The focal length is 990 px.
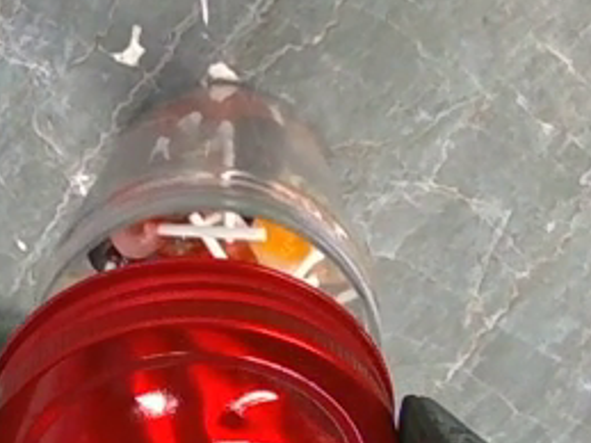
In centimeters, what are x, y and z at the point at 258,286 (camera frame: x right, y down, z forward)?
(-0.5, 0.9, 13.6)

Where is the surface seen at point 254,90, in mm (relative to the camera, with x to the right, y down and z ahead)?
(-12, -35, 270)

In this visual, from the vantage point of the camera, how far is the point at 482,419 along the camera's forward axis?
301 mm

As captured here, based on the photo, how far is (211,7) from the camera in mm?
264

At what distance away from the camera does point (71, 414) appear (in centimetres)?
12.9

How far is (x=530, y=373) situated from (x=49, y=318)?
0.20 meters

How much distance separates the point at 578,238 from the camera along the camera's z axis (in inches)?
11.30

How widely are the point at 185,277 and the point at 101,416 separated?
0.072 feet

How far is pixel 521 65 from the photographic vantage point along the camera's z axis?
0.27 metres

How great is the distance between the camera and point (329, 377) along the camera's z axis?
0.13 m

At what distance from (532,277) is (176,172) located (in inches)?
5.56

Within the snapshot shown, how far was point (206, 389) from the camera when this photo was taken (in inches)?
5.10

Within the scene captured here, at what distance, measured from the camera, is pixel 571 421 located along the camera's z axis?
0.30 meters

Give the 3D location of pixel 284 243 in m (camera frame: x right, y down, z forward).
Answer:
(-0.002, 0.004, 0.160)

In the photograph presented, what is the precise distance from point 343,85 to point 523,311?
0.278 ft

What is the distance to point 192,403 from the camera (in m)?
0.13
